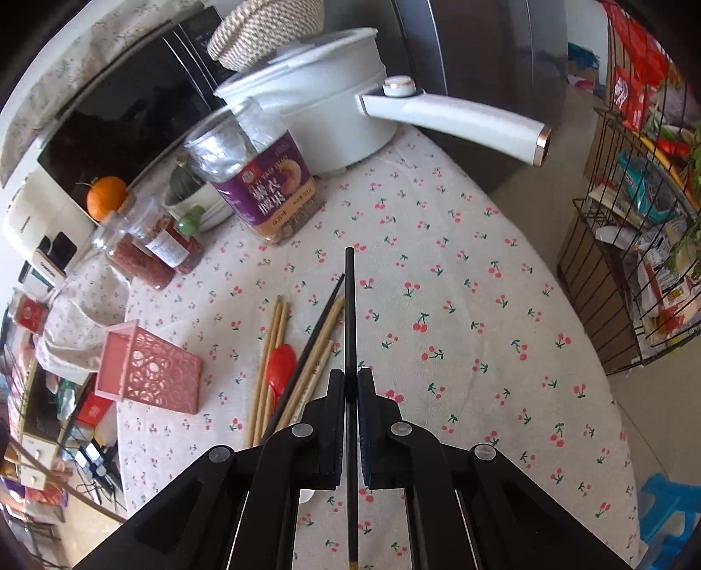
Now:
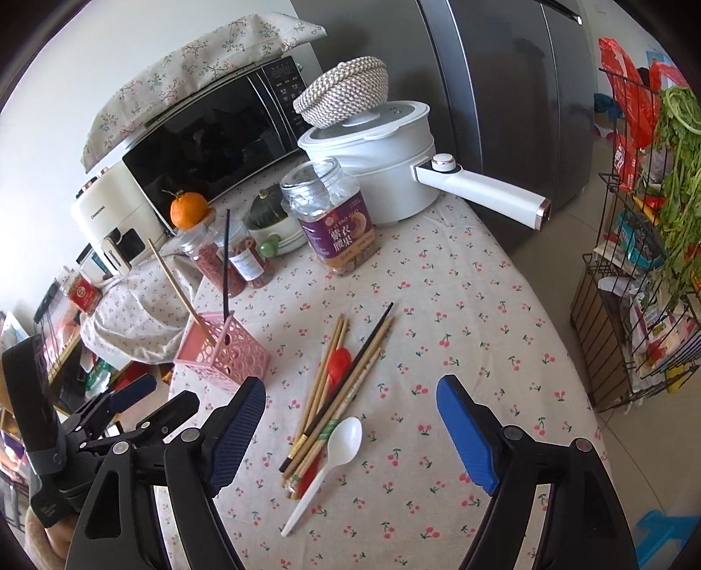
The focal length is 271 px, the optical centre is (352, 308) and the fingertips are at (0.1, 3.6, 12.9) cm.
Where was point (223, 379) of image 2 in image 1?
[146, 407]
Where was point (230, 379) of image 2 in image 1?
[154, 407]
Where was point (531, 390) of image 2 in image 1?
[544, 387]
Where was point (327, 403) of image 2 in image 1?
[272, 424]
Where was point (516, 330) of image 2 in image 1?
[517, 302]
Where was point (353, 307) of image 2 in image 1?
[294, 284]
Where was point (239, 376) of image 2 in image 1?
[165, 400]
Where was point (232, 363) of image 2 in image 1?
[151, 386]
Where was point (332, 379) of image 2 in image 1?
[274, 390]
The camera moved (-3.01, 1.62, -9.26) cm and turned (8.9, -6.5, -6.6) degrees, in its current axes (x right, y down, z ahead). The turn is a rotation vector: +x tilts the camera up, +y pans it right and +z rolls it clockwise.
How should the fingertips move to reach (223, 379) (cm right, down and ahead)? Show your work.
Match in image 1: (146, 407)
Lens distortion: too large to triangulate
Depth by eye ≈ 29.5 cm
Right of the camera ≈ -15.7 cm
Down from the camera ≈ 8.6 cm
From the fingertips = (right, down, depth) − fingertips = (-15.7, 8.6, 29.5) − (0.1, 3.6, 12.9) = (-15.8, 5.0, 16.6) cm
If I closed now, would that point be between the fingertips? no
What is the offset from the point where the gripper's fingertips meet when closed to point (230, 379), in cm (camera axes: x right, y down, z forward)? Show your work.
Match in image 1: (154, 407)
Lens distortion: too large to triangulate
Depth by eye ≈ 29.1 cm
Right of the camera ≈ -14.5 cm
Down from the camera ≈ 8.5 cm
From the fingertips = (right, down, depth) − fingertips = (-14.5, 8.5, 29.1) − (0.1, 3.6, 12.9) = (-14.6, 4.9, 16.2) cm
If I closed now, would that point be between the fingertips? no
